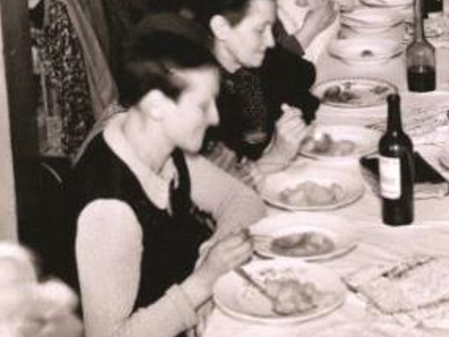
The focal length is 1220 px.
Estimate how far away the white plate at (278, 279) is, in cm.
256.2
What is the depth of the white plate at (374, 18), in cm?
514.1
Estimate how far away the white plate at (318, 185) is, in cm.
319.5
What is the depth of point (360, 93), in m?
4.070
